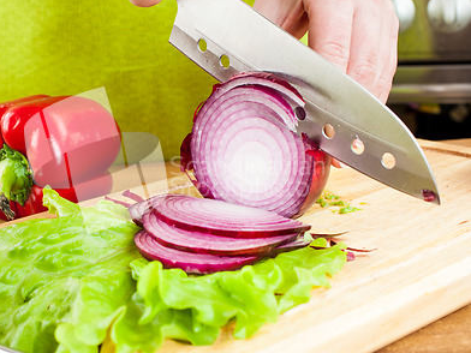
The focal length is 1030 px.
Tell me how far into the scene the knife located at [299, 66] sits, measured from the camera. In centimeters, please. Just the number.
52.4
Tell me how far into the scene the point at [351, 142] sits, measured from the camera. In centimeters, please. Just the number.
51.7
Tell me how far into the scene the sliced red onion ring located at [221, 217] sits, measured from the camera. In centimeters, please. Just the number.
49.5
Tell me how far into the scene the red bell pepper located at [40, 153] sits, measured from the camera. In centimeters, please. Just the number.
62.9
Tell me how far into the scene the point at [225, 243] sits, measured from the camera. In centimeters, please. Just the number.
47.0
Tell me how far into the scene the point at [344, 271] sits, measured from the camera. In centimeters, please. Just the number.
47.3
